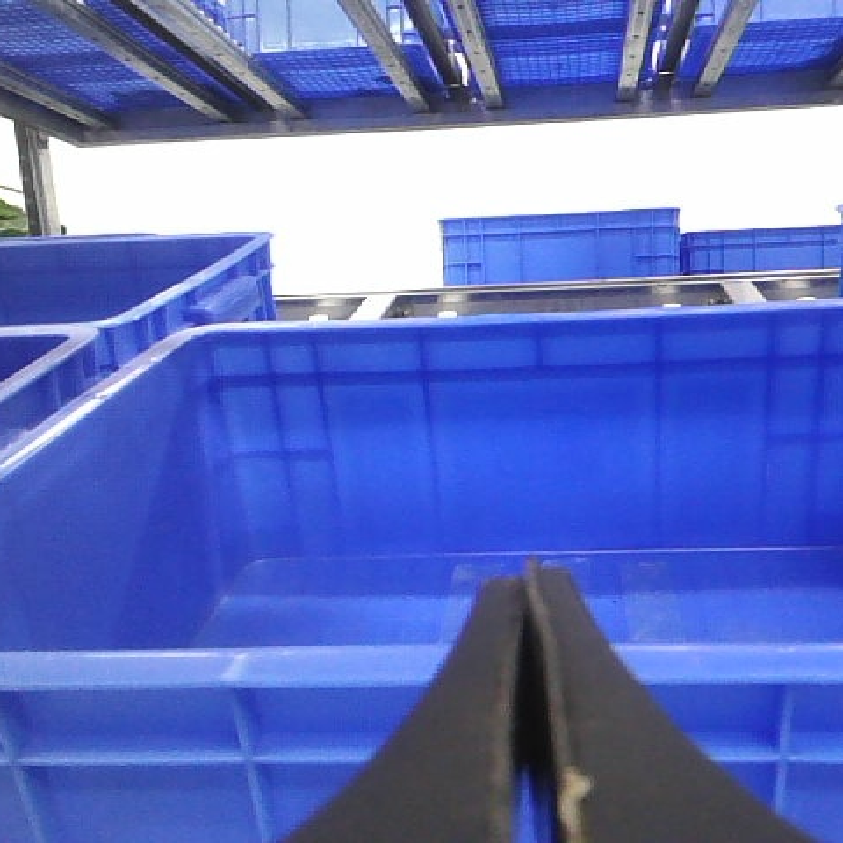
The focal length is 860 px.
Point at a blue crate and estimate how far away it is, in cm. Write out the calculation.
Location: (598, 244)
Opposite edges: (442, 252), (677, 241)
Span in pixels = √((677 - 442)² + (252 - 241)²) = 235 px
Physical span ≈ 41.9 cm
Depth = focal length · physical span / span in pixels = 860 · 41.9 / 235 = 153.3 cm
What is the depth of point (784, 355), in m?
0.502
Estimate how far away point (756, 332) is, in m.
0.497
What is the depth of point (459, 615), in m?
0.508
